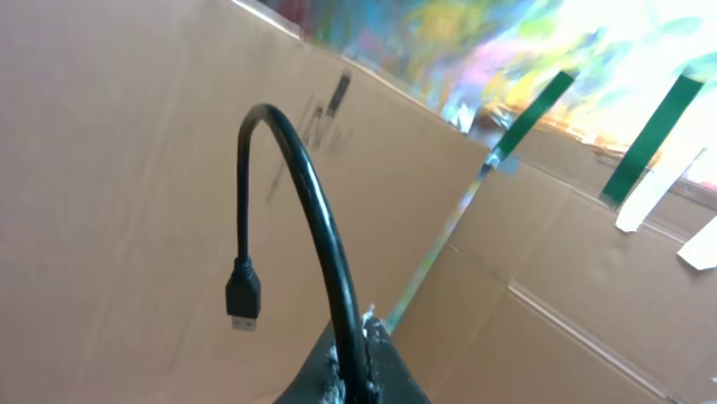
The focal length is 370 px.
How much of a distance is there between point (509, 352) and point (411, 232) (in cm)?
39.3

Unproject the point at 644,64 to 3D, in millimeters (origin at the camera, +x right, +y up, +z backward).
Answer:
(634, 307, -799)

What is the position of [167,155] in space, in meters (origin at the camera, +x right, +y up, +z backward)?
(-0.233, 0.057, -0.439)

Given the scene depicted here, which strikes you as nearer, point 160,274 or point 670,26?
point 160,274

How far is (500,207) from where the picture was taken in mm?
970

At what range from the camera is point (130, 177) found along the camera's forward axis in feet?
1.383

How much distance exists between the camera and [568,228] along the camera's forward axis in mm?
866

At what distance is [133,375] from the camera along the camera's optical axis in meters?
0.572

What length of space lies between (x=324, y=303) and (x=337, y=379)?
2.739 ft

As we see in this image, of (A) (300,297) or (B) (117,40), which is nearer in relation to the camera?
(B) (117,40)

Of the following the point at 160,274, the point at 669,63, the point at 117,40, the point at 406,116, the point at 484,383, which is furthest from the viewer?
the point at 484,383

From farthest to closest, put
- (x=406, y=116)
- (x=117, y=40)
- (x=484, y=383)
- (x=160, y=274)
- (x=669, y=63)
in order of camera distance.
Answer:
(x=484, y=383)
(x=669, y=63)
(x=406, y=116)
(x=160, y=274)
(x=117, y=40)

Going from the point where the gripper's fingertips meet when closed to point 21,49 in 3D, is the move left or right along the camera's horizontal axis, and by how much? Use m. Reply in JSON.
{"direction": "left", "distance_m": 0.290}

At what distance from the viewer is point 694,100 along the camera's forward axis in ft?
2.446

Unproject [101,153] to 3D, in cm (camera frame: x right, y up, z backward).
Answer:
(-27.8, 5.3, -38.8)

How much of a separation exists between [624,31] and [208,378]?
1.166 meters

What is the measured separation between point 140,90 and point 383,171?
46.0 cm

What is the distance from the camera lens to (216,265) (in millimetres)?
578

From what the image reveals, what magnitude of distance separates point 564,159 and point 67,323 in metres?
1.005

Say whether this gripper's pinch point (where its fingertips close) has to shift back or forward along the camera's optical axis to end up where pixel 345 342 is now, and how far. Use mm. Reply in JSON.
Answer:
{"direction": "back", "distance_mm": 24}

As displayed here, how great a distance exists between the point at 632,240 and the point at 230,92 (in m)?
0.857

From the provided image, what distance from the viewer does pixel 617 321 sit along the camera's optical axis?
78.6cm

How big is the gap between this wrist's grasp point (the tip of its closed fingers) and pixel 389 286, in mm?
942

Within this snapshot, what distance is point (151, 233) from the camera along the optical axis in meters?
0.475

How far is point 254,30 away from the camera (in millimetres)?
437

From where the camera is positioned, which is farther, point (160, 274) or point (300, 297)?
point (300, 297)

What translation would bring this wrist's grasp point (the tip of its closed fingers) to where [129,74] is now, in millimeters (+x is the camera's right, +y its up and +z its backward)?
(-238, 166, -279)
